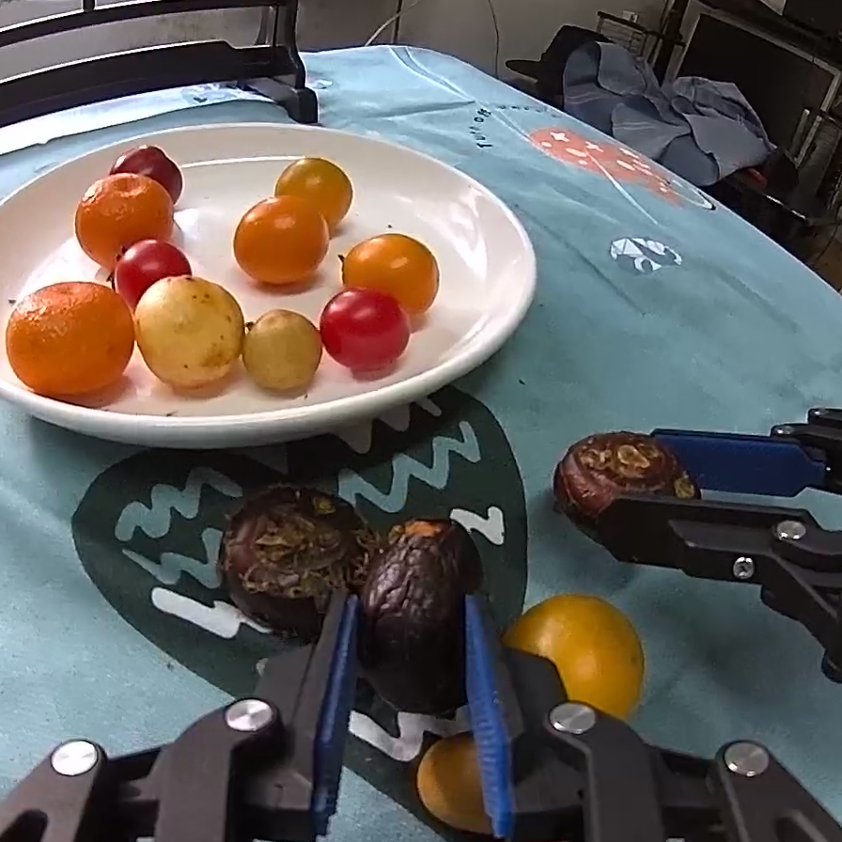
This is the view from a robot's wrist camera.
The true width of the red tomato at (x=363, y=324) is 3cm.
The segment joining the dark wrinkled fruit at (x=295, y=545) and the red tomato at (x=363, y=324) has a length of 8cm.
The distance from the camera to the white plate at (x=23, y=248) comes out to 22cm.
